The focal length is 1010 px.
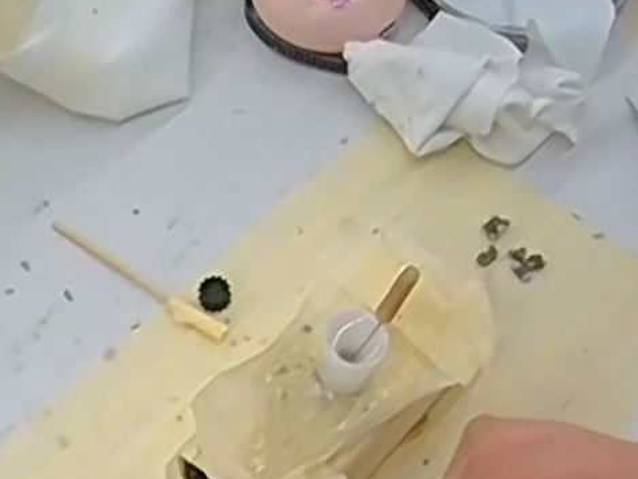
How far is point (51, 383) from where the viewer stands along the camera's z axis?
0.257 meters

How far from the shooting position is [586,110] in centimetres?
32.0

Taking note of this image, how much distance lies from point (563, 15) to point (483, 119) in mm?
63

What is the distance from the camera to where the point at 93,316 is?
0.268 meters

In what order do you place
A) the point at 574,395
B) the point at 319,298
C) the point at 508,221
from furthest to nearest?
the point at 508,221 > the point at 574,395 > the point at 319,298

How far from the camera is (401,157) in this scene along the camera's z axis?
11.98 inches

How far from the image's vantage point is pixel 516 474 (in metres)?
0.183

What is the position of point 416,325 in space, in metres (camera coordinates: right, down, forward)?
(0.023, 0.020, 0.237)

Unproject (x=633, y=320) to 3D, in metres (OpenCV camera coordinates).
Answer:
(0.086, 0.022, 0.283)

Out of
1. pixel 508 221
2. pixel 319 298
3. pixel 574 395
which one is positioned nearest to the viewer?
pixel 319 298

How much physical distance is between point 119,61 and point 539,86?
12.7cm

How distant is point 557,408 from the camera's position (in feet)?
0.874

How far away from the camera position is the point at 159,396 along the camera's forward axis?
0.846 feet

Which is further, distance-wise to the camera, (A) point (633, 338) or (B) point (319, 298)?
(A) point (633, 338)

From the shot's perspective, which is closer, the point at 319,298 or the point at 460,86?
the point at 319,298

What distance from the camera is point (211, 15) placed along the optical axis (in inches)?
12.99

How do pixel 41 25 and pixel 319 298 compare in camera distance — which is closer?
pixel 319 298

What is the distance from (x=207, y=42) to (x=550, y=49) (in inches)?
4.32

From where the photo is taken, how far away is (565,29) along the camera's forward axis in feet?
1.096

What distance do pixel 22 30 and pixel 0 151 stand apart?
3.6cm

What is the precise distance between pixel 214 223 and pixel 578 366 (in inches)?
4.21

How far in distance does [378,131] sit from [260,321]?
75 mm

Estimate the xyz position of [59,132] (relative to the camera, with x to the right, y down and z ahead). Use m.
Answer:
(-0.078, -0.032, 0.301)
